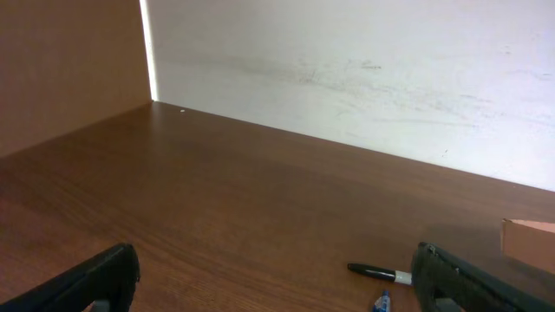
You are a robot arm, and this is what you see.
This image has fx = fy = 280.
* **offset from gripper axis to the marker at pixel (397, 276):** right by 13.1 centimeters, then down by 18.1 centimeters
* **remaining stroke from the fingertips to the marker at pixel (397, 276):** 14.7 centimeters
